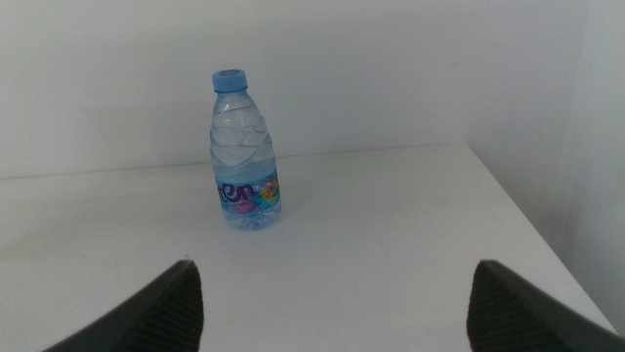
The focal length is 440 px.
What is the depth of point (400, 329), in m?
0.345
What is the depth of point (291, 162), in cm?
63.5
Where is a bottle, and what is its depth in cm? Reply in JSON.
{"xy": [241, 148], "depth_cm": 43.9}
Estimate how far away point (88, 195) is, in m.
0.568
